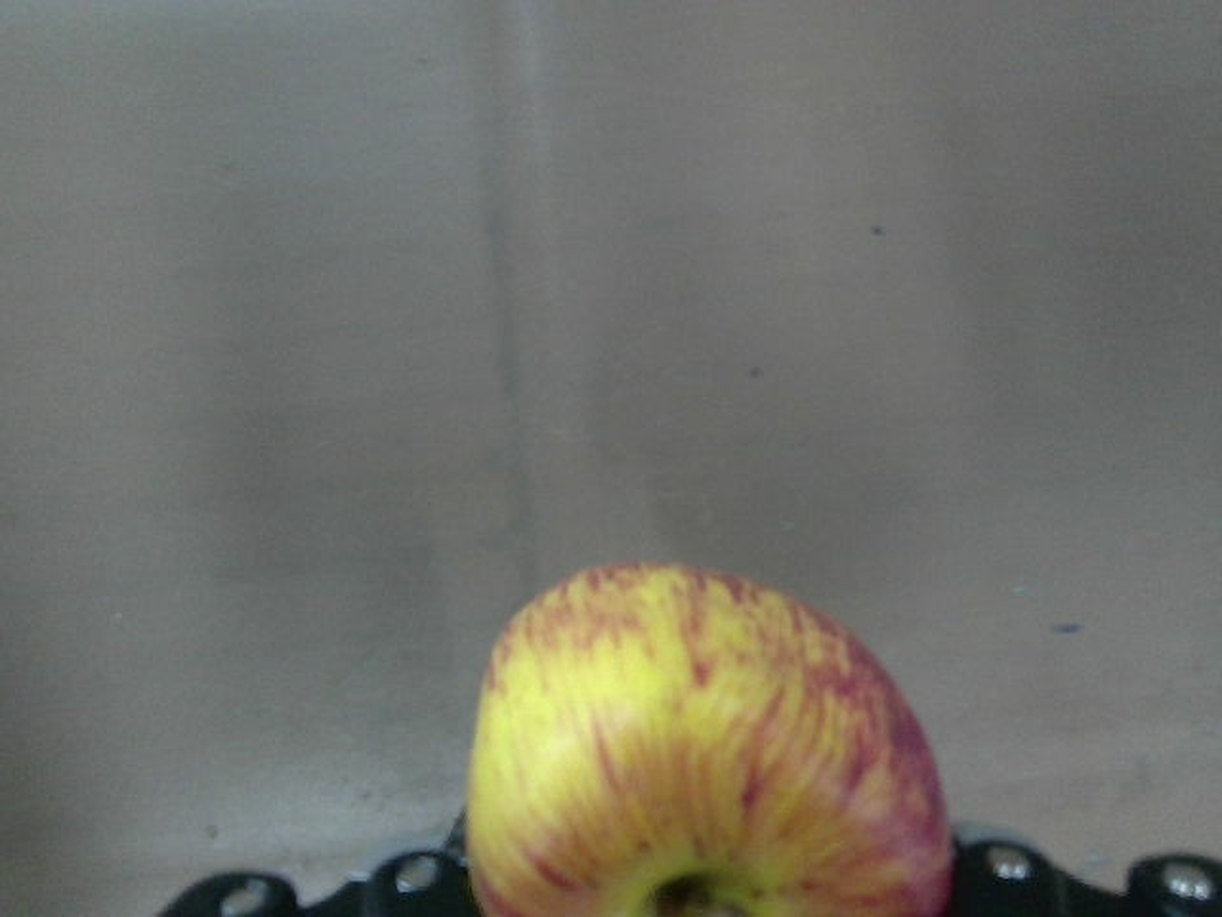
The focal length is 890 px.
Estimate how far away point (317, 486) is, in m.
0.242
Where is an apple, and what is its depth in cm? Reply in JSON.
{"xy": [697, 749], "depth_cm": 10.1}
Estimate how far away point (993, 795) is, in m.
0.244
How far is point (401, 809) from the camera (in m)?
0.243
